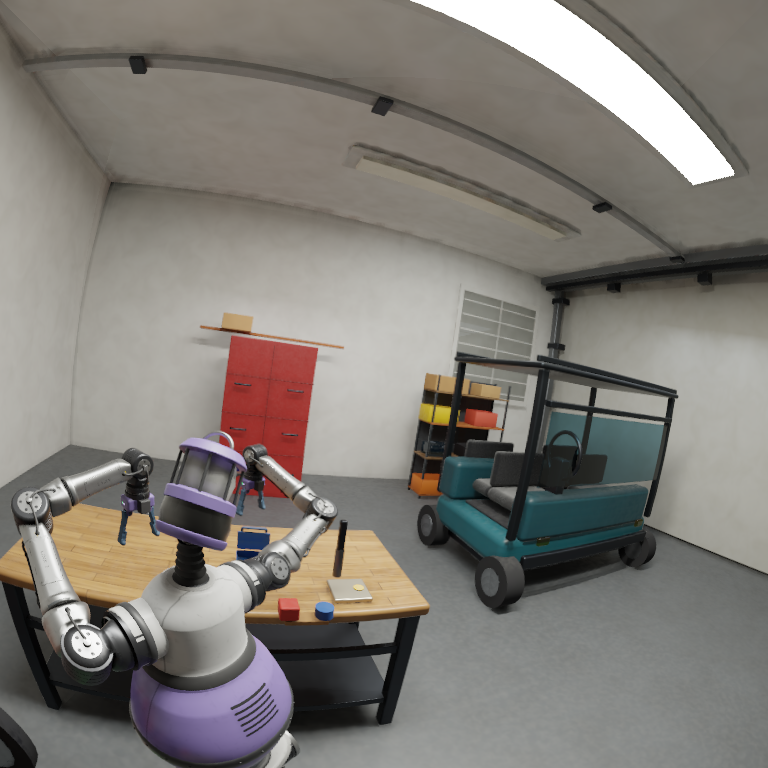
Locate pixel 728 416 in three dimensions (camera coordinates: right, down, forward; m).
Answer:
(4.602, 0.434, 3.782)

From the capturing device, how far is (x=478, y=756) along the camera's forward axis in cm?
124.9

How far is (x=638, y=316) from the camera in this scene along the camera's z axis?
214.04 inches

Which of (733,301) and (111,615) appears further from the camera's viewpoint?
(733,301)

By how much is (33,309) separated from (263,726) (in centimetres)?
474.8

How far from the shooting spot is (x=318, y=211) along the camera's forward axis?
5.500 m

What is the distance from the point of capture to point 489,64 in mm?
2012

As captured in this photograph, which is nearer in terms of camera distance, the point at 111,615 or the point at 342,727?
the point at 111,615

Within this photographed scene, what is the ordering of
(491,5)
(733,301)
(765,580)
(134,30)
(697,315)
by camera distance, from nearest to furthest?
(491,5) < (134,30) < (765,580) < (733,301) < (697,315)

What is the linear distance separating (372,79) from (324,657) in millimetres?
3655

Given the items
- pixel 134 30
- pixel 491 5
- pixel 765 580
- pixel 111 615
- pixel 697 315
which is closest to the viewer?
pixel 111 615

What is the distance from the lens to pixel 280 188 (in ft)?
15.536

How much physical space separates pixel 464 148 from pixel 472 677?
4296 mm

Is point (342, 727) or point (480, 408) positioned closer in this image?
point (342, 727)

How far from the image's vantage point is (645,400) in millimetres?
5186

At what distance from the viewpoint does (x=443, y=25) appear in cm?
171.3

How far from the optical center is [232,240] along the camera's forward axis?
5.120 metres

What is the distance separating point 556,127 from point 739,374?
4008 millimetres

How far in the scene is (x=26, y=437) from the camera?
10.478 ft

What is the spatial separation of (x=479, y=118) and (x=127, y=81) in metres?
3.154

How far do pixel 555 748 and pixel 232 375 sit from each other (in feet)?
14.706

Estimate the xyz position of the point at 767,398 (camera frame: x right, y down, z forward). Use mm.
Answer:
(4839, 183, 3237)

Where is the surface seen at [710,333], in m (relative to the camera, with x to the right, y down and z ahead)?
(4.620, -0.715, 4.148)
